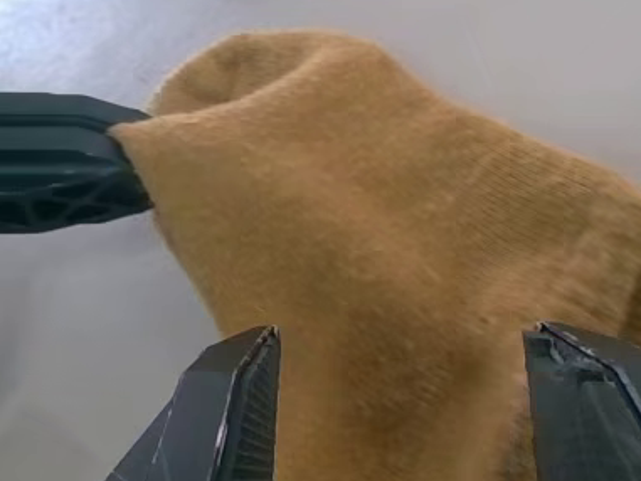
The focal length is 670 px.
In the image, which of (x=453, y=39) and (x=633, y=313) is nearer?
(x=633, y=313)

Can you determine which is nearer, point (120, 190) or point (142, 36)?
point (120, 190)

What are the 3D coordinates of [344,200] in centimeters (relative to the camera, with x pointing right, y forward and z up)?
(0.5, 14.0, 0.8)

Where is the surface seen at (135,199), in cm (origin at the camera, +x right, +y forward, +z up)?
(-4.6, 16.6, 1.0)

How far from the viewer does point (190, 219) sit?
0.476 feet

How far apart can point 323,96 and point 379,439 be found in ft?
0.270

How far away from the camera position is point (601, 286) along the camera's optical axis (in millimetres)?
113

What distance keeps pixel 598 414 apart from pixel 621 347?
0.046 feet

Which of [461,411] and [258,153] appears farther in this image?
[258,153]

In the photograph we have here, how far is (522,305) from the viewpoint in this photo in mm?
114

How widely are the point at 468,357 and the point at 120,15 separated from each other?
222 mm

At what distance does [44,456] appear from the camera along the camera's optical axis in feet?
0.563

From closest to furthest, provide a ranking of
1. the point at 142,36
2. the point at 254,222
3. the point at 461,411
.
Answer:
the point at 461,411 → the point at 254,222 → the point at 142,36

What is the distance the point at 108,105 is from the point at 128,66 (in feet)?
0.293

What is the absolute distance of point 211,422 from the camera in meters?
0.069

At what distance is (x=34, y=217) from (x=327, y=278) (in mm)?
79

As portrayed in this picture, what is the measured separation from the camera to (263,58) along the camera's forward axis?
0.179 meters

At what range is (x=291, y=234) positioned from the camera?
0.136 meters

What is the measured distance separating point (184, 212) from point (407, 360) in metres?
0.060

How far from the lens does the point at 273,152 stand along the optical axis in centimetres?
14.9

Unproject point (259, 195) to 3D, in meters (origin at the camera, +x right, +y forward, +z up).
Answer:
(-0.013, 0.141, 0.009)

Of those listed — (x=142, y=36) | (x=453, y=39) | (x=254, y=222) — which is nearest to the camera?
(x=254, y=222)

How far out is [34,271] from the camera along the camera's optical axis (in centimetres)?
20.6
